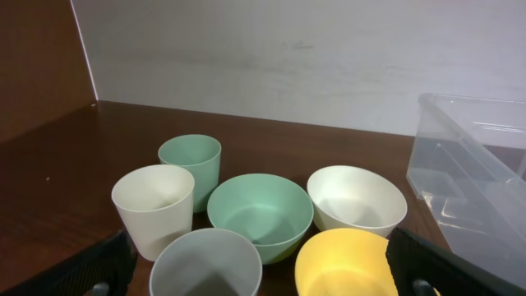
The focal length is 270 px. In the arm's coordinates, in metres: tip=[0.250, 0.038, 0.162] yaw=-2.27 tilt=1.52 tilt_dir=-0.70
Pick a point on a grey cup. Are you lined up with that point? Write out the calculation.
Grey cup: at (206, 265)
Going straight down, the gripper lands: below the image
Error right in the image: about -0.041 m
Error up in the image: about 0.083 m
Image right, in the arm's axes = (cos(yaw), sin(yaw)) = (cos(-2.27), sin(-2.27)) = (-0.644, -0.765)
Image up, in the arm's axes = (-sin(yaw), cos(yaw)) = (0.765, -0.644)
Move = error right * image right + error up * image up = -0.041 * (-0.644, -0.765) + 0.083 * (0.765, -0.644) = (0.090, -0.022) m
Target = tip + move = (0.250, 0.038) + (0.090, -0.022) = (0.340, 0.016) m
Distance to move = sqrt(0.090^2 + (-0.022)^2) = 0.093 m
Lined up (within 0.02 m)? 0.093 >= 0.02, so no
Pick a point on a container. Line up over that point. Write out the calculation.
Container: at (472, 165)
Going straight down, the gripper lands: below the image
Error right in the image: about 0.219 m
Error up in the image: about 0.162 m
Image right, in the arm's axes = (cos(yaw), sin(yaw)) = (cos(-2.27), sin(-2.27)) = (-0.644, -0.765)
Image up, in the arm's axes = (-sin(yaw), cos(yaw)) = (0.765, -0.644)
Move = error right * image right + error up * image up = 0.219 * (-0.644, -0.765) + 0.162 * (0.765, -0.644) = (-0.017, -0.272) m
Target = tip + move = (0.250, 0.038) + (-0.017, -0.272) = (0.233, -0.234) m
Distance to move = sqrt((-0.017)^2 + (-0.272)^2) = 0.273 m
Lined up before the move (within 0.02 m)? 0.273 >= 0.02, so no
